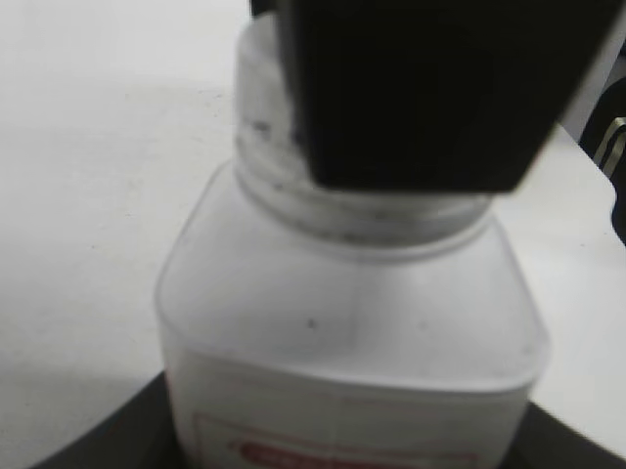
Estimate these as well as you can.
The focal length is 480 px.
depth from camera for the surface at column 555, row 318
I need it in cm. Tell me briefly.

Roughly 20.5cm from the viewpoint.

Tell me how much more distant the surface at column 597, row 96 is than the surface at column 571, row 391. I need it in cm. Answer in a sentence.

The surface at column 597, row 96 is farther by 54.0cm.

Looking at this photo, is the surface at column 36, row 158 farther from the camera than the surface at column 204, row 103?

no

How much distance lies between the surface at column 171, row 116 and the surface at column 144, row 103, point to point? I need it in cm. Answer in a sentence.

My estimate is 2.7cm.

distance from camera to the surface at column 171, row 116? I need it in cm. Tell me briefly.

Approximately 31.9cm.

So how far is the surface at column 36, row 158 from the surface at column 571, row 391? I need it in cm. Answer in a sentence.

It's about 27.4cm.

